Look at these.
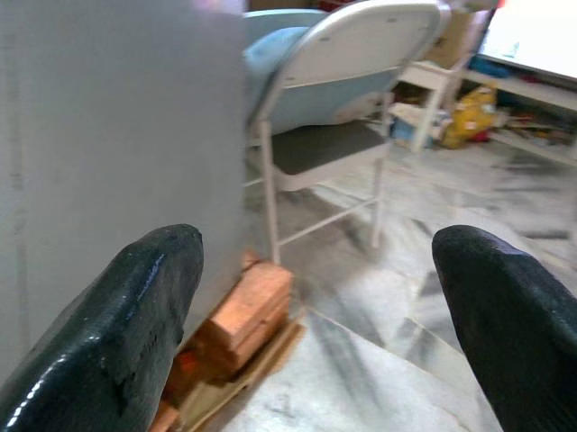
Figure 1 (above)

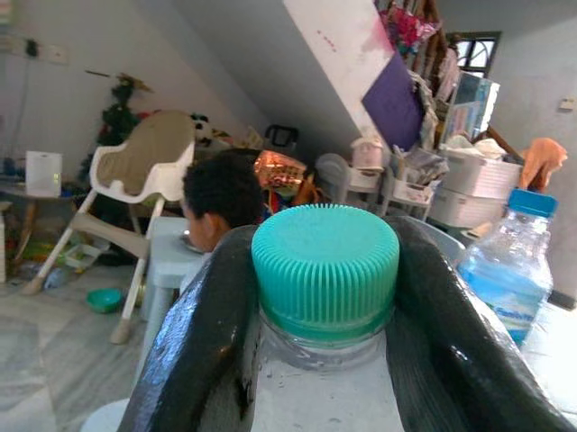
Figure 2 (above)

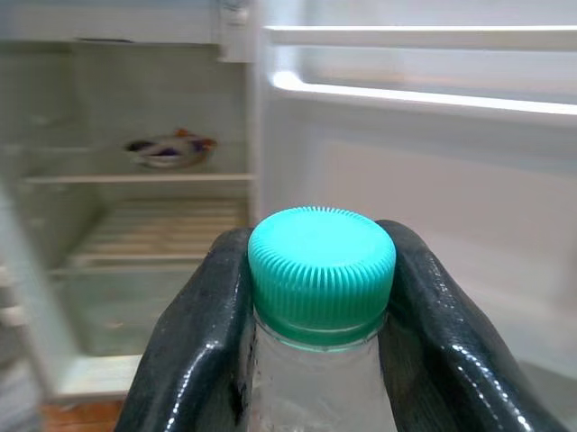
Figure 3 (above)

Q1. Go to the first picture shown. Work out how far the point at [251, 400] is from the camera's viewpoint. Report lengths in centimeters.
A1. 82.5 cm

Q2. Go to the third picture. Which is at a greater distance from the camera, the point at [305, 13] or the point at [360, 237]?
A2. the point at [305, 13]

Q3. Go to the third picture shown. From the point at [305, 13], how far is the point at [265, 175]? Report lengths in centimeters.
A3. 15.9 cm

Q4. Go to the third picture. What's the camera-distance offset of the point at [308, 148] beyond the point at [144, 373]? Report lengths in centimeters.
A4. 33.7 cm

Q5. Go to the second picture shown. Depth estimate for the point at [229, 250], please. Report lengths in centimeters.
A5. 7.7 cm

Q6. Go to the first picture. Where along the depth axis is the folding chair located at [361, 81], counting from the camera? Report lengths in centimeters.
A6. 86.5 cm

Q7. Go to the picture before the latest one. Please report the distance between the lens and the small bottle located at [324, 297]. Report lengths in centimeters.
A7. 6.5 cm

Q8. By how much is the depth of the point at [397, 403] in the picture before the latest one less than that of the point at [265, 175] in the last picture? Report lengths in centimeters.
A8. 30.7 cm

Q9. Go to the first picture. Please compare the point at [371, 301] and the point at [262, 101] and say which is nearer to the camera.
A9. the point at [262, 101]

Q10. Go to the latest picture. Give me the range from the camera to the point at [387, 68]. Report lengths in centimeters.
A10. 30.1 cm

